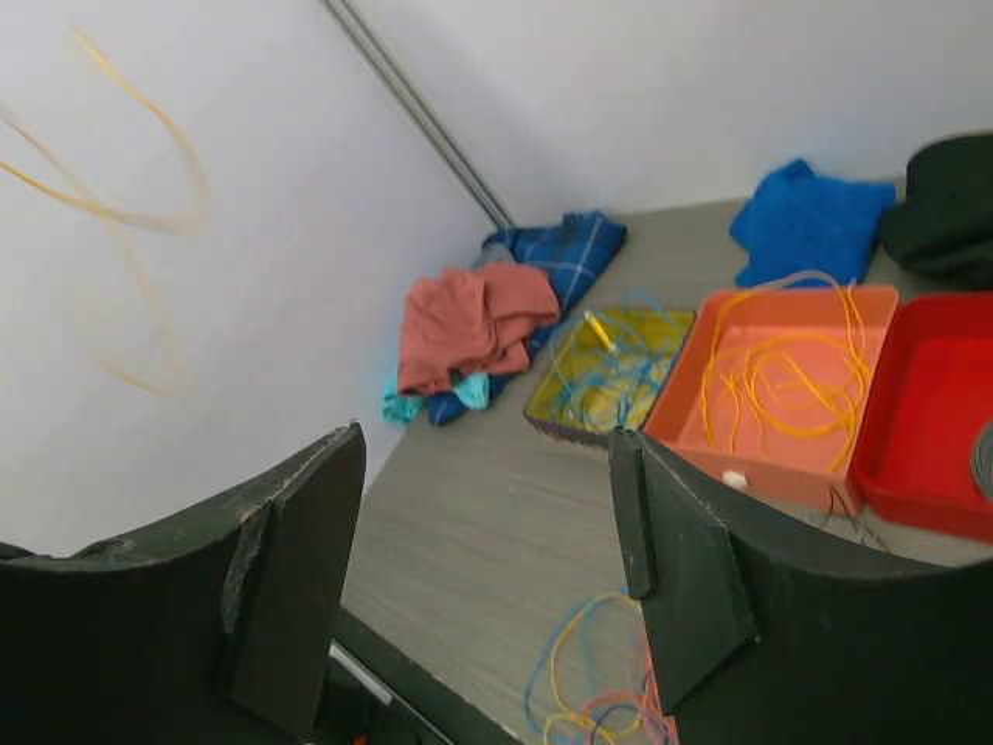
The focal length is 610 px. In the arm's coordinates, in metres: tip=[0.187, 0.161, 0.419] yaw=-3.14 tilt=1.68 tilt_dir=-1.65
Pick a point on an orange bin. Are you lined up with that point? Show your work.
Orange bin: pixel (784, 466)
Spot straight below the gripper: below the image
Gap right in the image ≈ 0.036 m
Gap up in the image ≈ 0.202 m
Image right, in the arm's axes = (cos(yaw), sin(yaw)) = (cos(-3.14), sin(-3.14)) = (-1.000, -0.002)
Image up, in the arm's axes = (-sin(yaw), cos(yaw)) = (0.002, -1.000)
Move = gap right × image right + gap up × image up = 0.036 × (-1.000, -0.002) + 0.202 × (0.002, -1.000) = (-0.036, -0.202) m
Goal = tip + move = (0.187, 0.161) + (-0.036, -0.202) = (0.151, -0.041) m
Length of the move = √((-0.036)² + (-0.202)²) = 0.205 m
Lined up (within 0.02 m)? 0.205 ≥ 0.02, so no
